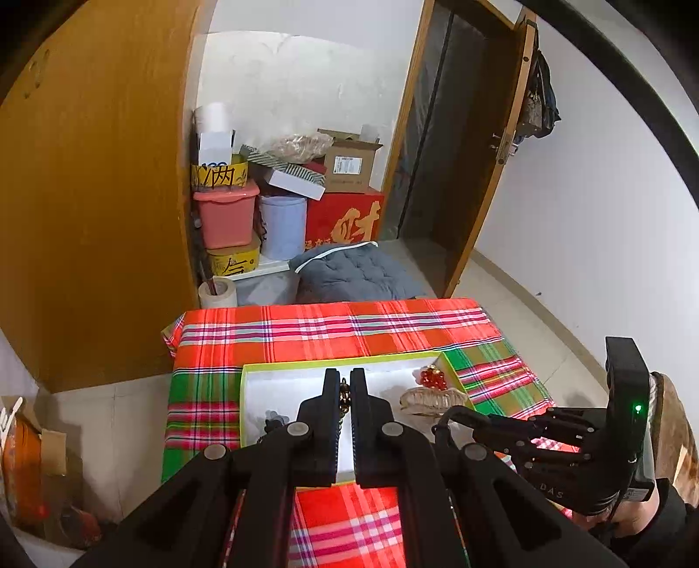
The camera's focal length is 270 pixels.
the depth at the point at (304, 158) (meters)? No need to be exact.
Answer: ~0.85m
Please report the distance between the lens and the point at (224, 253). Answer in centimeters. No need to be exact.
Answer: ~86cm
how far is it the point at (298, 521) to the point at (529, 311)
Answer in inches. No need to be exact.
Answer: ~77in
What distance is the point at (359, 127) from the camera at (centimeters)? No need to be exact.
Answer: ~107cm
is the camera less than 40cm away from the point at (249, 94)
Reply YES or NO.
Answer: NO
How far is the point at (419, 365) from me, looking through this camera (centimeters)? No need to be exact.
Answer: ~38cm
